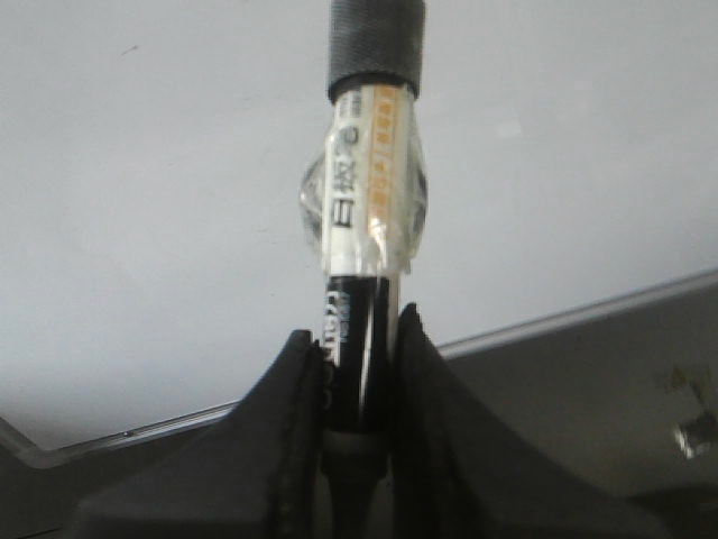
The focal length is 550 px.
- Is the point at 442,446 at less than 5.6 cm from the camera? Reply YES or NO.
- NO
